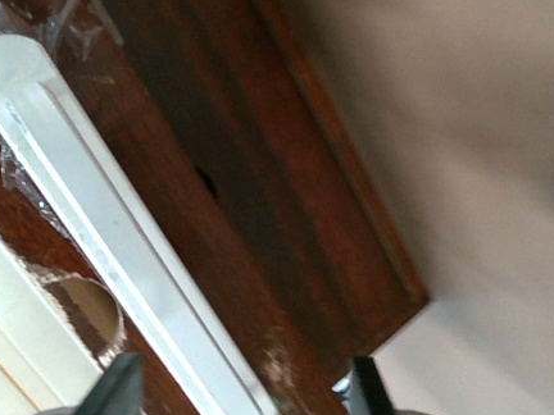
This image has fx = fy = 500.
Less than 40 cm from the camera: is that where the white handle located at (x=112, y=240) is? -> yep
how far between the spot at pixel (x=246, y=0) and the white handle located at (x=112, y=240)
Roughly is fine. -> I get 19 cm.
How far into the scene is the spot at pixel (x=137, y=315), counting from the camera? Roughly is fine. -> 21 cm, roughly.
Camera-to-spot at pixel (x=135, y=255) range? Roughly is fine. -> The depth is 20 cm.
